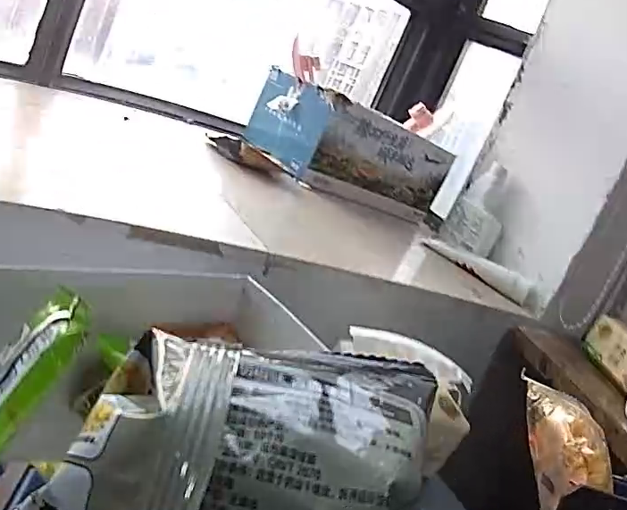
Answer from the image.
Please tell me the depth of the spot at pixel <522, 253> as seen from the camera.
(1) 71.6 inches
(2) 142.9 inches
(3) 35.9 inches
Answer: (3) 35.9 inches
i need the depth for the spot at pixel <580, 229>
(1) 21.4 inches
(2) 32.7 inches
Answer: (2) 32.7 inches
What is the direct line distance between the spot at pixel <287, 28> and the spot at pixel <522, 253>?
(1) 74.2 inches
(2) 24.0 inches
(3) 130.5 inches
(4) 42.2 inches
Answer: (2) 24.0 inches
